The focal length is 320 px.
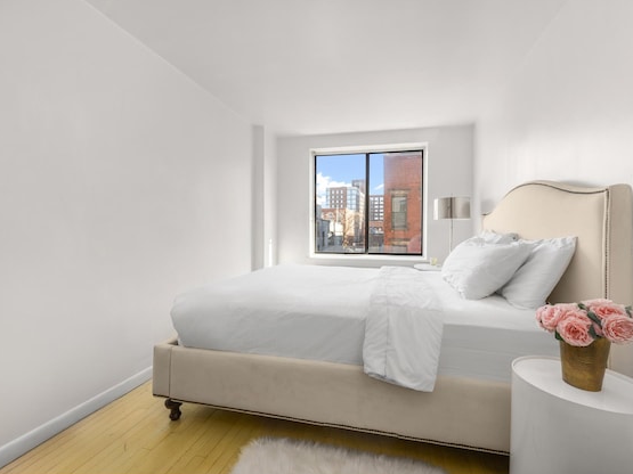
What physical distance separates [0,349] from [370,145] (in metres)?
4.27

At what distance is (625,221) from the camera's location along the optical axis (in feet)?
4.64

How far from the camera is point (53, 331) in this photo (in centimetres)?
178

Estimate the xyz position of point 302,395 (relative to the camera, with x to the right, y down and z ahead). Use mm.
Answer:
(-72, 823, 1661)

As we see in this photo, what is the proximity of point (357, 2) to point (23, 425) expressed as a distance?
2985mm

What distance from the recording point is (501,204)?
9.04ft

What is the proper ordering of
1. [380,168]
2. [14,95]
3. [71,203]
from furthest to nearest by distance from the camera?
[380,168] → [71,203] → [14,95]

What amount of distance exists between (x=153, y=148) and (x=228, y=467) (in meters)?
2.25

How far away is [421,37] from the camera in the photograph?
2295 millimetres

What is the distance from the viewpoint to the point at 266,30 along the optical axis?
221cm

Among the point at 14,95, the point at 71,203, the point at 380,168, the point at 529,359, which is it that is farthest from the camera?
the point at 380,168

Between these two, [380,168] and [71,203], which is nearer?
[71,203]

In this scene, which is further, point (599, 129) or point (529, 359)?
point (599, 129)

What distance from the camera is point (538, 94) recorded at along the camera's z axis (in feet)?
7.66

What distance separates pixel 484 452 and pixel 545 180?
1692mm

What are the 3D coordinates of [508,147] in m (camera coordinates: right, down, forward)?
(1.76, -0.82, 2.96)

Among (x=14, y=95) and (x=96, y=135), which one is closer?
(x=14, y=95)

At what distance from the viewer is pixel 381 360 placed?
1.51 meters

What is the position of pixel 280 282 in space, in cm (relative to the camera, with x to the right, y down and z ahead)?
(-27, 33, 237)

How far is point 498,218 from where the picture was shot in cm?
274

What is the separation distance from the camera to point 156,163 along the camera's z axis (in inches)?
101

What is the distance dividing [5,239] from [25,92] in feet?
2.52

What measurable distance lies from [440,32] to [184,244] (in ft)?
8.73
